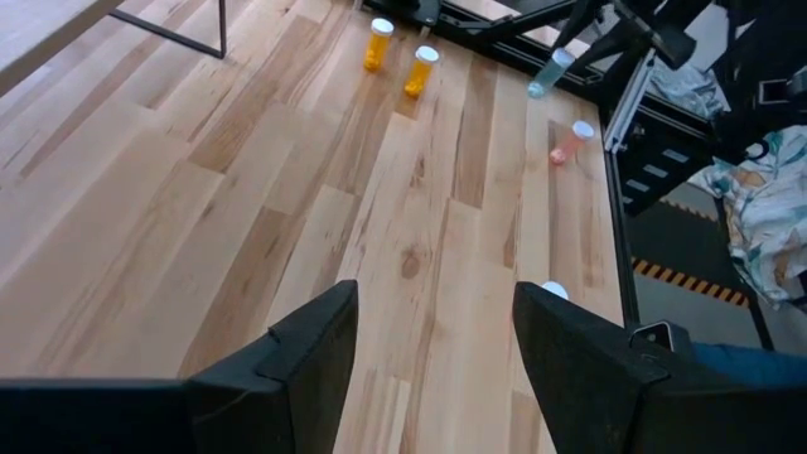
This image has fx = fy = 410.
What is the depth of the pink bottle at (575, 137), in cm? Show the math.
Actual size ≈ 6.5 cm
Edges: (552, 161), (589, 125)
Size in the image = √((589 - 552)² + (161 - 125)²) = 52 px
Distance from the camera = focal length · actual size / size in the image = 410 · 6.5 / 52 = 51.2 cm
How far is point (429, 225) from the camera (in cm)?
44.0
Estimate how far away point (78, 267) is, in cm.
31.5
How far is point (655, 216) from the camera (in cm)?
196.4
